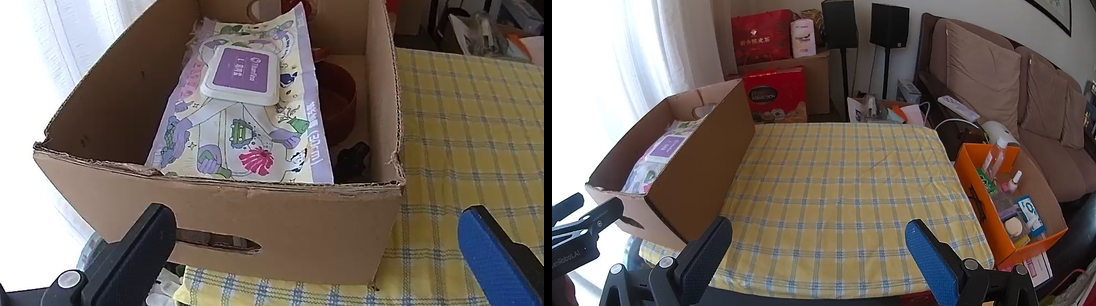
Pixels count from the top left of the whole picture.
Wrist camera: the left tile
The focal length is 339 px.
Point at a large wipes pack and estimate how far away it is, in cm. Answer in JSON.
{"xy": [243, 109], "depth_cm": 28.1}
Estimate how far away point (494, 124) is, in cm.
39.0
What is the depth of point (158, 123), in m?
0.36
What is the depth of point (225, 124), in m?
0.26
